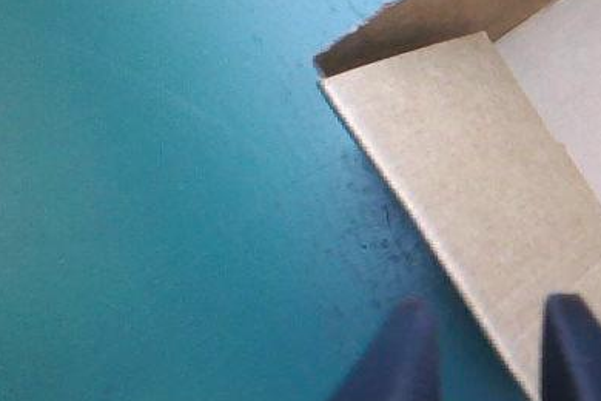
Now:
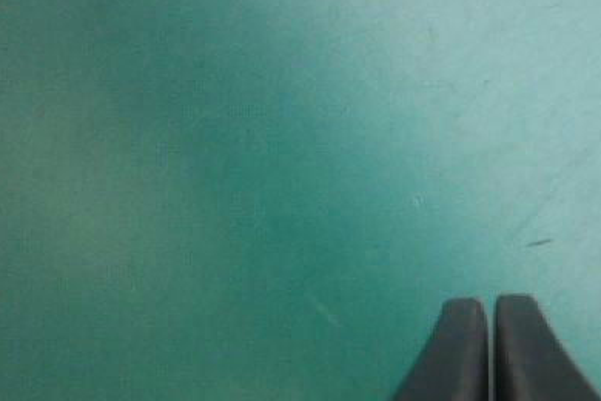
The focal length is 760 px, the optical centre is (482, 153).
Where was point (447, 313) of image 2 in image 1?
on the gripper
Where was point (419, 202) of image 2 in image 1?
out of view
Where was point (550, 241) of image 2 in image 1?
out of view
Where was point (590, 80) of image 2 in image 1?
out of view
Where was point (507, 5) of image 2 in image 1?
out of view
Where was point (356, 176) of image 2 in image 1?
out of view
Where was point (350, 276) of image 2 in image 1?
out of view
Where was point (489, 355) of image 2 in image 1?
on the gripper
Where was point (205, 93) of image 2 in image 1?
out of view
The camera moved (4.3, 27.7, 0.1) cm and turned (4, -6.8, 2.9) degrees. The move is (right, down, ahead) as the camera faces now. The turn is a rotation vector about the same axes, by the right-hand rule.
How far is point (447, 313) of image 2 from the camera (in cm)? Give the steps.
Same point in image 1: it moves with the camera, so can't triangulate
Depth ≈ 10.9 cm
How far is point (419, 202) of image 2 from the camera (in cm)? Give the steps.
Same point in image 1: out of view, so can't triangulate
Depth ≈ 30.1 cm
